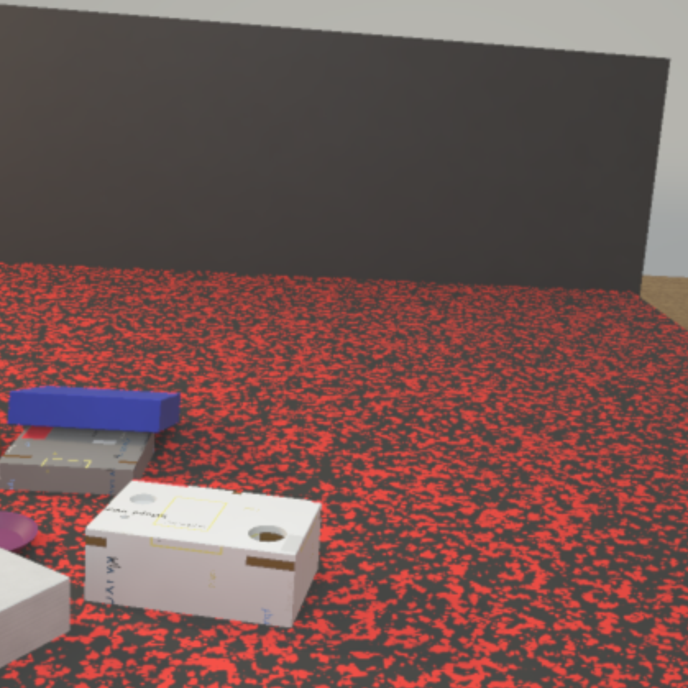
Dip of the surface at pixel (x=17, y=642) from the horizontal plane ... 90°
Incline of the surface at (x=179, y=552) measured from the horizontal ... 90°
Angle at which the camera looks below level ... 16°
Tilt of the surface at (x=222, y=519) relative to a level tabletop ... 0°
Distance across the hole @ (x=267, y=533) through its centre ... 0.9 inches
